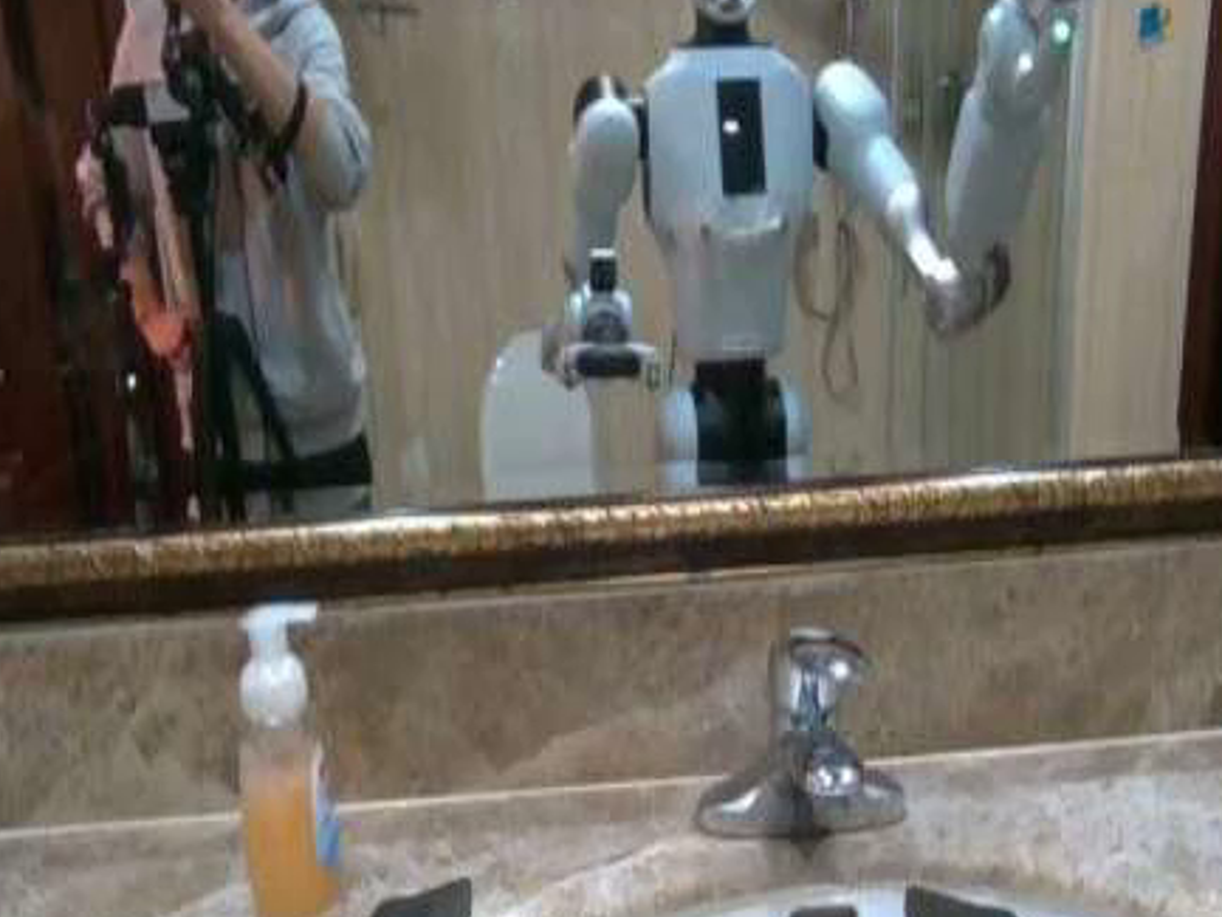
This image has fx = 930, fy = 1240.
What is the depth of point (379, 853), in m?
0.554
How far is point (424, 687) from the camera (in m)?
0.560
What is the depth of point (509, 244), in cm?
209.5
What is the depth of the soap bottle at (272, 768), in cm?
48.2
